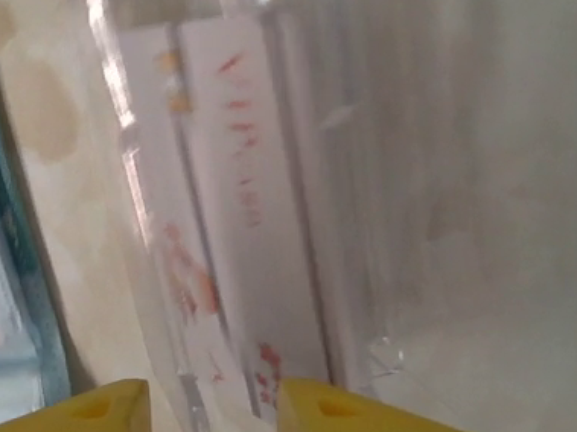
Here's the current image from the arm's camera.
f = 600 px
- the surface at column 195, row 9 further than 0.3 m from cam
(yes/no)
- no
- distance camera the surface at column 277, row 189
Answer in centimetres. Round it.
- 9 cm
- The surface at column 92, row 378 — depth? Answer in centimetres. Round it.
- 16 cm
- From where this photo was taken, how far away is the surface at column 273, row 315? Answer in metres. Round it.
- 0.10 m
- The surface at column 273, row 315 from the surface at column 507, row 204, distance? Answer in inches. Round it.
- 3 in
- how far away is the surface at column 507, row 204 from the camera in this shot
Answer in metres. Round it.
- 0.16 m
